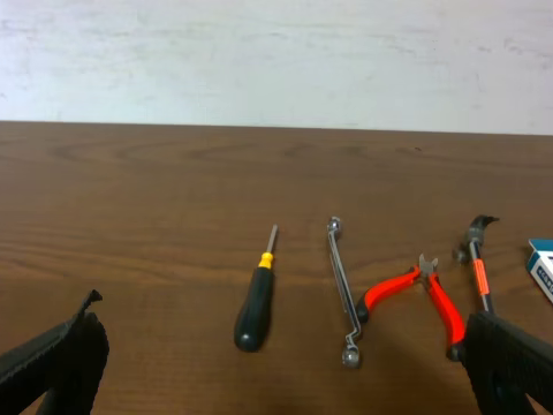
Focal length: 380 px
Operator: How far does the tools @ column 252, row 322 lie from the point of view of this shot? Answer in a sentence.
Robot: Along the camera's viewing axis, the tools @ column 252, row 322 is 27.7 cm out.
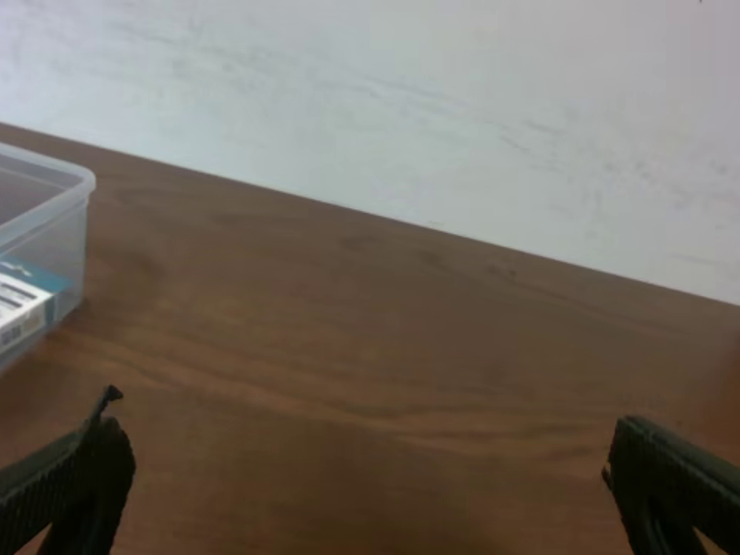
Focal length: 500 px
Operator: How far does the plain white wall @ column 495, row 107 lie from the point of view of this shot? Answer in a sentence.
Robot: Along the camera's viewing axis, the plain white wall @ column 495, row 107 is 53.9 cm out.
